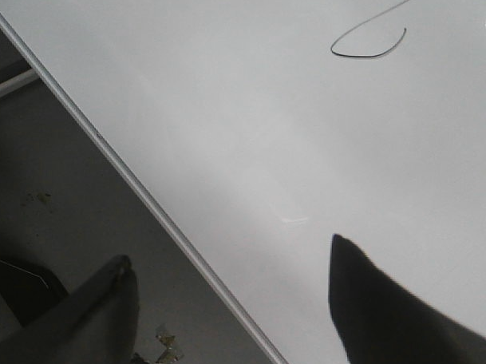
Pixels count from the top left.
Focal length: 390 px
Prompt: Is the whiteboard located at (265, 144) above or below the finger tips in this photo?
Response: In the photo, the whiteboard located at (265, 144) is above the finger tips.

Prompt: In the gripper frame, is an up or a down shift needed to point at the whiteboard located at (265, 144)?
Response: You'd move down.

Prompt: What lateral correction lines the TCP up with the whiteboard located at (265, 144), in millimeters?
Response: It comes to 30 mm right.

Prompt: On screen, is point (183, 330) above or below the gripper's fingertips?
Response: In the camera image, point (183, 330) is below the gripper's fingertips.

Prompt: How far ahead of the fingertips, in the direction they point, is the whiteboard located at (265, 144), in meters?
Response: The whiteboard located at (265, 144) is 0.260 m ahead.

